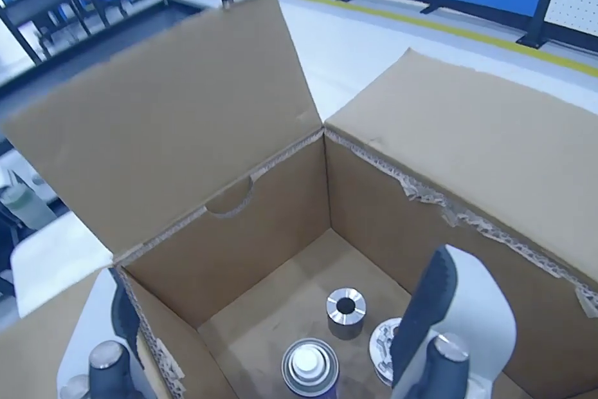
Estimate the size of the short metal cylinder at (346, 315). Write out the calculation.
True span: about 5.4 cm
Endpoints: (346, 287), (346, 340)
Span in the image = 340 - 287 = 53 px
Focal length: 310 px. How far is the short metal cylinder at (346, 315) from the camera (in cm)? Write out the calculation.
Distance = focal length * true span / span in the image = 310 * 5.4 / 53 = 31.6 cm
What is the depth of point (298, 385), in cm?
21.7
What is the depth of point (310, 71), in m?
1.85
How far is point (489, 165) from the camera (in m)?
0.22
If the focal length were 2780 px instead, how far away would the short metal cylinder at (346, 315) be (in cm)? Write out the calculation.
Distance = focal length * true span / span in the image = 2780 * 5.4 / 53 = 283.2 cm
